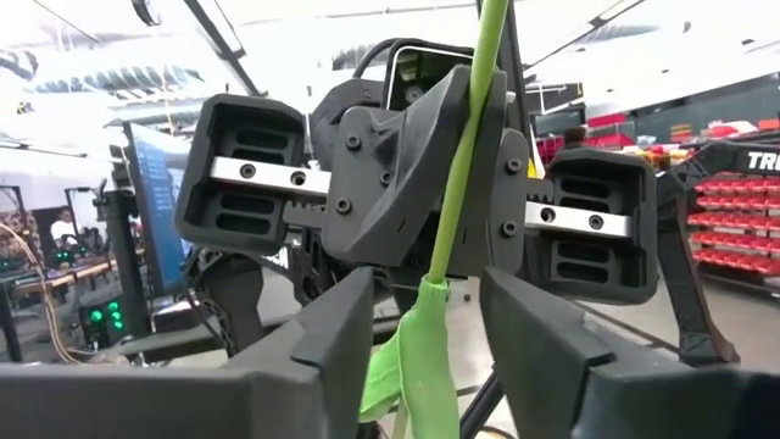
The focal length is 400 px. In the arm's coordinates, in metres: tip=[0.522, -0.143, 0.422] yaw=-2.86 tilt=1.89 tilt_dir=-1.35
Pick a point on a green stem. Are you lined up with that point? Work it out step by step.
Green stem: at (480, 77)
Going straight down, the gripper lands at: (429, 292)
Error right in the picture ≈ 0.017 m
Error up in the picture ≈ -0.024 m (measured parallel to the ground, though from here the point appears above the landing spot)
Picture right, in the arm's axes = (cos(yaw), sin(yaw)) = (cos(-2.86), sin(-2.86)) = (-0.961, -0.278)
Picture up, in the arm's axes = (-sin(yaw), cos(yaw)) = (0.278, -0.961)
Move = error right × picture right + error up × picture up = 0.017 × (-0.961, -0.278) + (-0.024) × (0.278, -0.961) = (-0.023, 0.018) m
Goal = tip + move = (0.522, -0.143) + (-0.023, 0.018) = (0.499, -0.125) m
Distance to move = √((-0.023)² + 0.018²) = 0.029 m
Lined up (within 0.02 m)? 0.029 ≥ 0.02, so no
